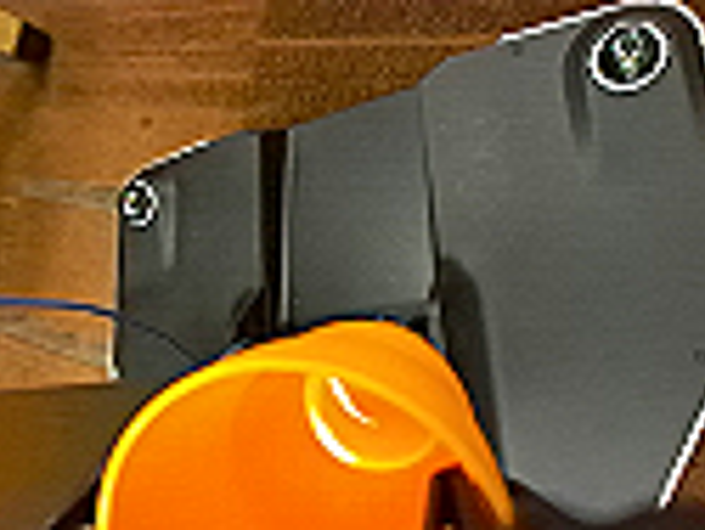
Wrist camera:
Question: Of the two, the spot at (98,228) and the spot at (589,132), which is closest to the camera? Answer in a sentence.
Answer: The spot at (589,132) is closer.

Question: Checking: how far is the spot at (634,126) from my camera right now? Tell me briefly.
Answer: About 37.8 centimetres from the camera.

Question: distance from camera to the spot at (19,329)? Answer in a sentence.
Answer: I'd estimate 120.3 centimetres.

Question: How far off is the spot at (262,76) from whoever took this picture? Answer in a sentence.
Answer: It's 90.3 centimetres away.

